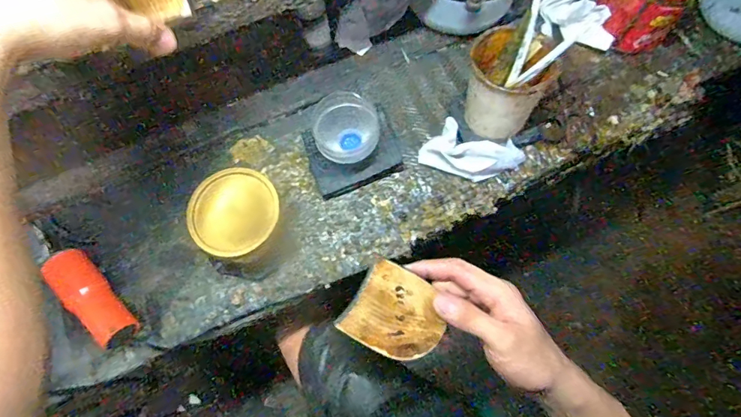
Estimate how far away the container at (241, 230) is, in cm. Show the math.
Edge pixels: (241, 167), (241, 278)
True size ≈ 12.6 cm
Apparent size = 278 − 167 = 111 px
Focal length ≈ 430 px
Depth = focal length × true size ÷ apparent size = 430 × 12.6 ÷ 111 = 48.8 cm
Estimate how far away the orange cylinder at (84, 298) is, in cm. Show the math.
Edge pixels: (54, 253), (122, 342)
True size ≈ 12.7 cm
Apparent size = √((122 − 54)² + (342 − 253)²) = 112 px
Depth = focal length × true size ÷ apparent size = 430 × 12.7 ÷ 112 = 48.8 cm
